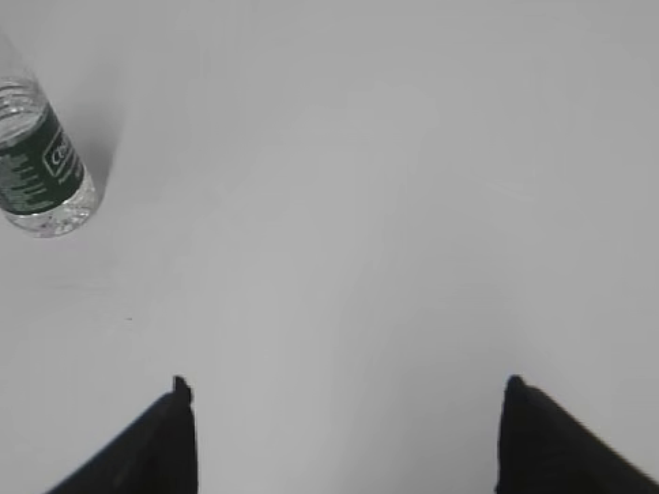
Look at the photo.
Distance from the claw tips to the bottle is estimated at 14 in.
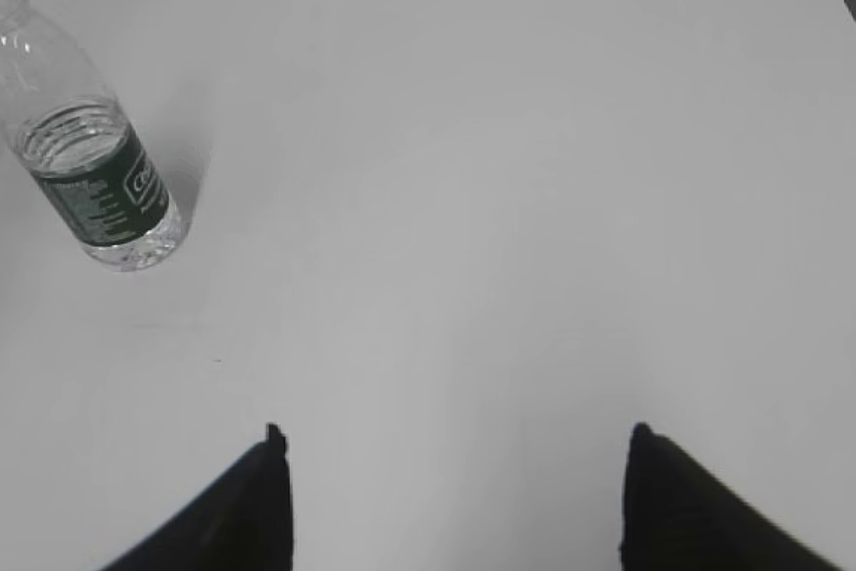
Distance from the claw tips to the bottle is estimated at 14 in.
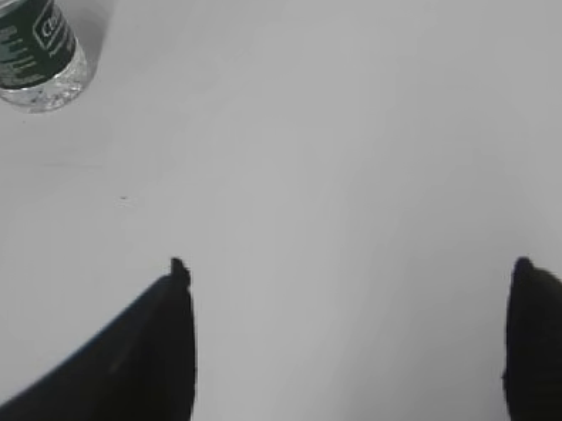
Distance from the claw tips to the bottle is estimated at 14 in.
